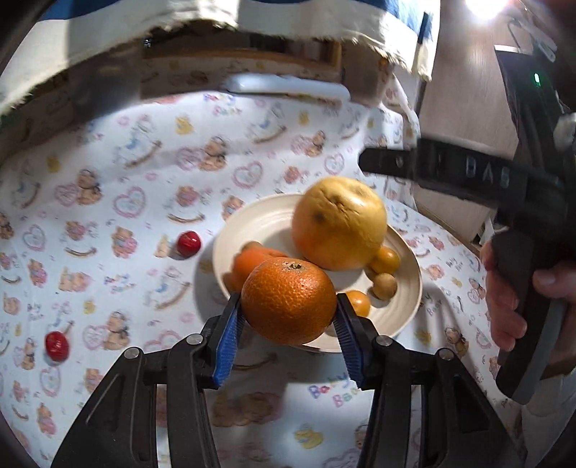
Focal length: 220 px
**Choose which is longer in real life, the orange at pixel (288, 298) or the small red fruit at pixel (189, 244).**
The orange

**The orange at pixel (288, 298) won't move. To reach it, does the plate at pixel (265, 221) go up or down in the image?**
Down

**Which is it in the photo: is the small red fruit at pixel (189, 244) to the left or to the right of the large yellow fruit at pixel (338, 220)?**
Left

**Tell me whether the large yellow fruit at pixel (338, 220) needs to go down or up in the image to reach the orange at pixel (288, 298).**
Down

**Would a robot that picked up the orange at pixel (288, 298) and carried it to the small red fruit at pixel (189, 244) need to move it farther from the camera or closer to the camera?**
Farther

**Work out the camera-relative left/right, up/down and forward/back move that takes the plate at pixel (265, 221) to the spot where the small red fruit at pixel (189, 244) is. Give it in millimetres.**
Left: 71 mm, down: 24 mm, back: 40 mm

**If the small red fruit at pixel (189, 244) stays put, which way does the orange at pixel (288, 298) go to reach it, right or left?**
Left

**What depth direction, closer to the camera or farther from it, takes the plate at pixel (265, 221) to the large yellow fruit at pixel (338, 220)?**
Closer

